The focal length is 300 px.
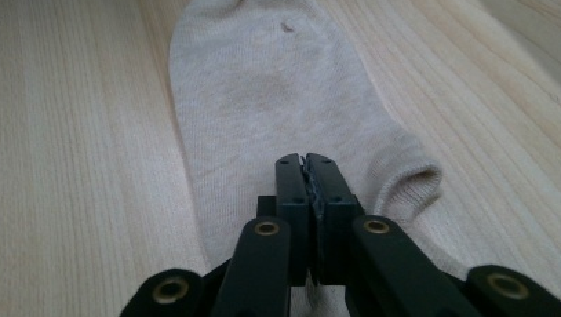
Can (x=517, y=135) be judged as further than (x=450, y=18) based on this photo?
No

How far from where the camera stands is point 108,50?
14.5 cm

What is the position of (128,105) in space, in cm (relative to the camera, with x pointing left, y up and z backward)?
(6.8, 2.4, -13.3)

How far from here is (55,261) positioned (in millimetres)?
111

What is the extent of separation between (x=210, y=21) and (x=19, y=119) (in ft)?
0.321

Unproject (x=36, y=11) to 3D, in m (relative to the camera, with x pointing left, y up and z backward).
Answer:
(0.130, 0.078, -0.157)

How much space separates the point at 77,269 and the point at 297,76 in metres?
0.111

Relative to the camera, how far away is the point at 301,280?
0.071 meters

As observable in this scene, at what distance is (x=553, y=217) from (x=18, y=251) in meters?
0.199

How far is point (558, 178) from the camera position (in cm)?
11.3

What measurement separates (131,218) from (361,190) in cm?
8.7

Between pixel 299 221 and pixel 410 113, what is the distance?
0.263 ft

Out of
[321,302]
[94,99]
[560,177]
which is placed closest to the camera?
[321,302]

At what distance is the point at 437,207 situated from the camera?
0.107 metres

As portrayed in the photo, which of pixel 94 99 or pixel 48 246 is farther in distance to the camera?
pixel 94 99

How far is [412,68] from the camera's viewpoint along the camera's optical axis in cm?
13.2

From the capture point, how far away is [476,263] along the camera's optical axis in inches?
4.09

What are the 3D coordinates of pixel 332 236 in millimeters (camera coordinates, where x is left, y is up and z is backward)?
(-12, -18, -71)

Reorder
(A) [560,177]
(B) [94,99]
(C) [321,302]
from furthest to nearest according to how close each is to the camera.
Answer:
(B) [94,99] > (A) [560,177] > (C) [321,302]

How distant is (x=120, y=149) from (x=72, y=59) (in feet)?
0.193

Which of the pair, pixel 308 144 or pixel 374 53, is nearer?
pixel 308 144

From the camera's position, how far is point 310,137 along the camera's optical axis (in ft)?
0.347

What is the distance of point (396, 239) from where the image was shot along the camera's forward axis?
0.203 feet
